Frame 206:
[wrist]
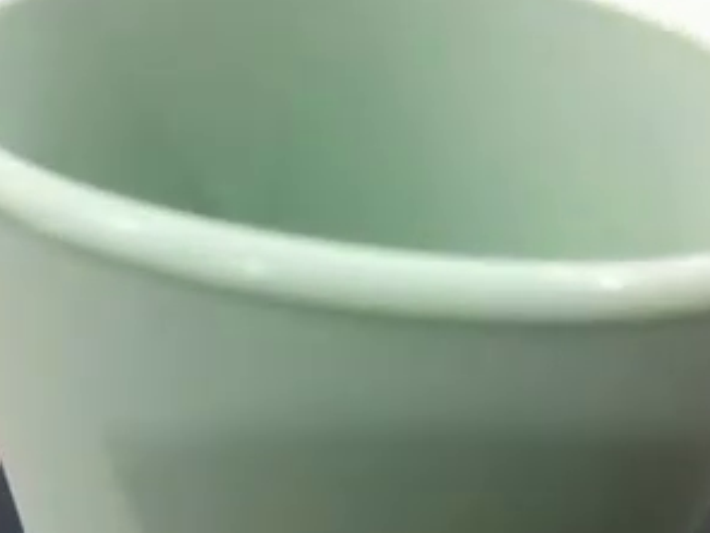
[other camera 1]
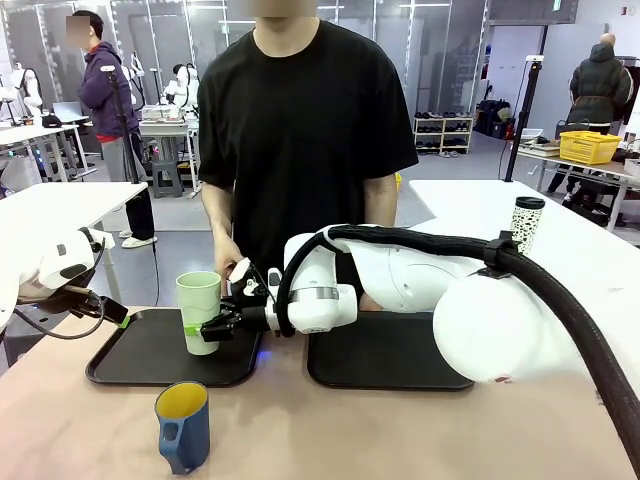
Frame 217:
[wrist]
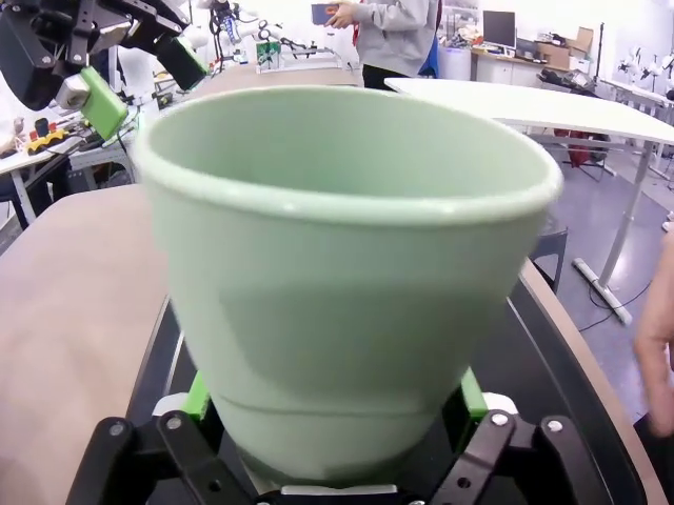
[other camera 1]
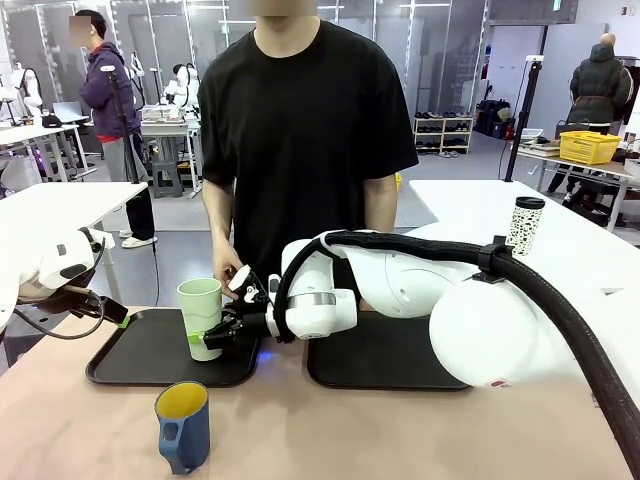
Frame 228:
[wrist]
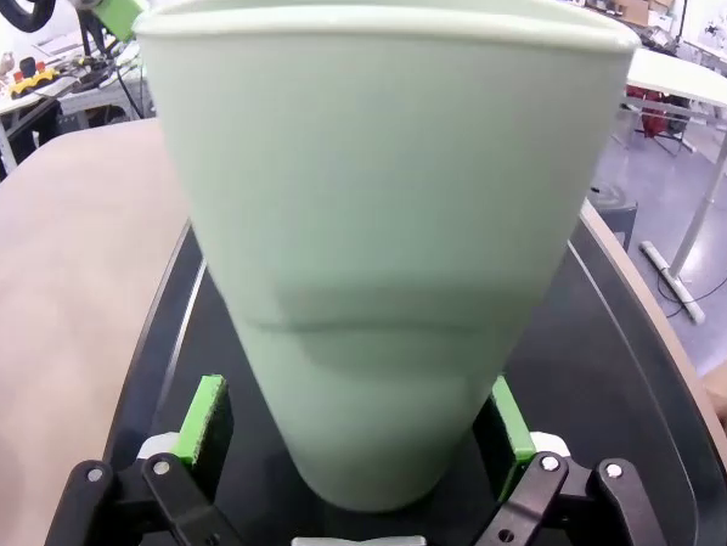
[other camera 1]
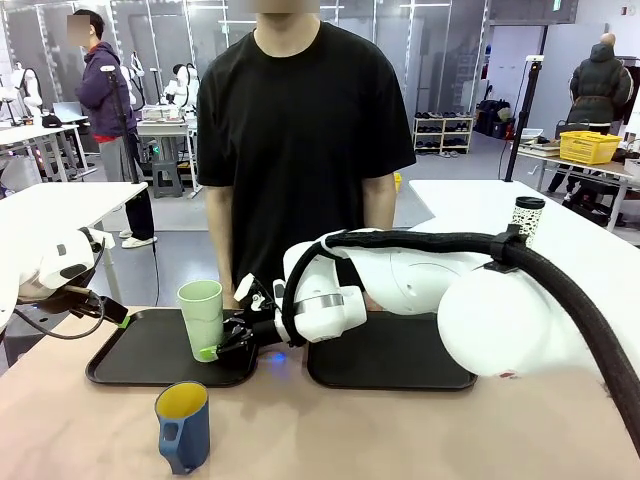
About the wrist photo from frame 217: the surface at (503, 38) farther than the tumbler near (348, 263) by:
2702 millimeters
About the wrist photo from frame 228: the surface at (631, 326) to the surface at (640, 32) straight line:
3740 millimeters
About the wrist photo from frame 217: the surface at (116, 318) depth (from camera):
264 millimeters
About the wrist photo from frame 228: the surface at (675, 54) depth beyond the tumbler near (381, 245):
2506 millimeters
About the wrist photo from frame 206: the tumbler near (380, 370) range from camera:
47 millimeters
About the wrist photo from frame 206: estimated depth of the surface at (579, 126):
109 millimeters
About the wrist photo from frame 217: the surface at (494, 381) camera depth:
208 millimeters
